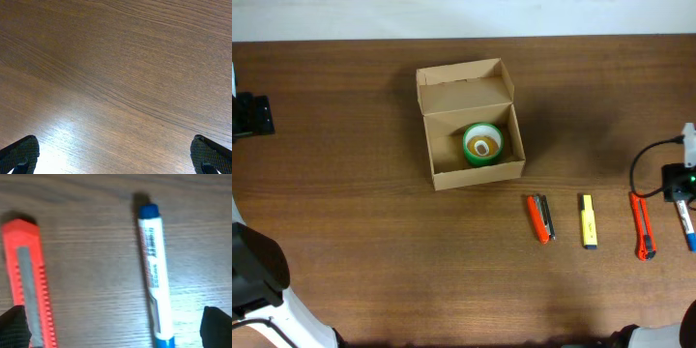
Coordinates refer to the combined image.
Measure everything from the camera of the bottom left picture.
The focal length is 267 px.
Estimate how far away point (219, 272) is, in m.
0.208
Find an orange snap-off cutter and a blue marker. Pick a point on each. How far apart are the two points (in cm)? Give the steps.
Orange snap-off cutter: at (31, 292), depth ≈ 18.3 cm
Blue marker: at (153, 279), depth ≈ 18.8 cm
Difference across the image ≈ 8.5 cm
Depth difference = 18.8 - 18.3 = 0.5 cm
Total distance = sqrt(difference across the image^2 + depth difference^2) = sqrt(8.5^2 + 0.5^2) = 8.5 cm
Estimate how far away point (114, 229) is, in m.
0.191
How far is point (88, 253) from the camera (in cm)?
19.2
